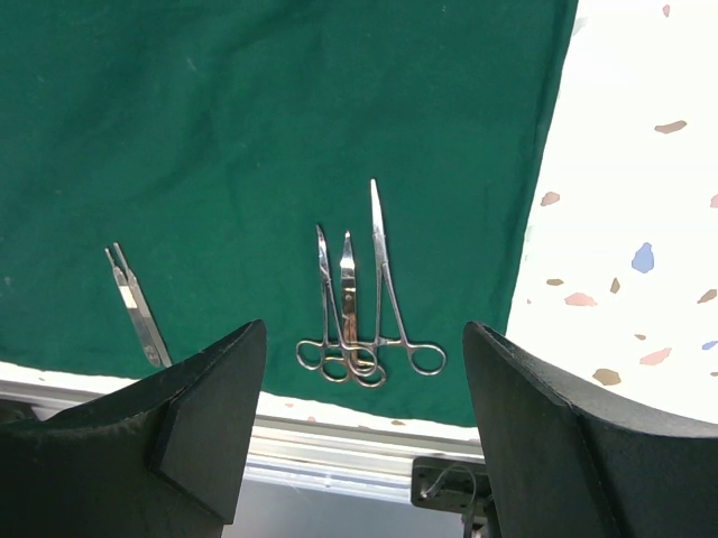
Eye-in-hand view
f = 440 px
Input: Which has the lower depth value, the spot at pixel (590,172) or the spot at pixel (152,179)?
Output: the spot at pixel (590,172)
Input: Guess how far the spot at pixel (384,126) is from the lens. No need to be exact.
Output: around 0.24 m
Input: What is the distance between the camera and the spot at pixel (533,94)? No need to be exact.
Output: around 0.21 m
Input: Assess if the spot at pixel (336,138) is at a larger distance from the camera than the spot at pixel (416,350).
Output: no
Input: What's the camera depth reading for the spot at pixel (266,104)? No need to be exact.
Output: around 0.24 m
